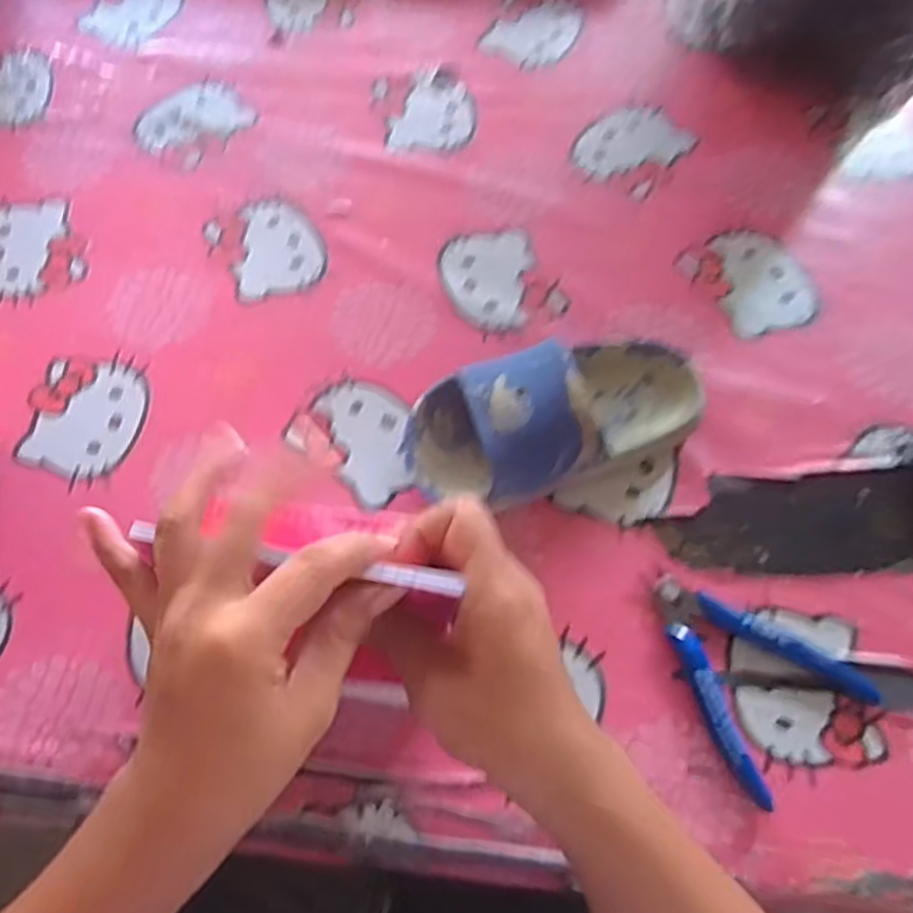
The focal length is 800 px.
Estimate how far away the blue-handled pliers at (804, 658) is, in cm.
41.1
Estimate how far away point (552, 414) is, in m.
0.414
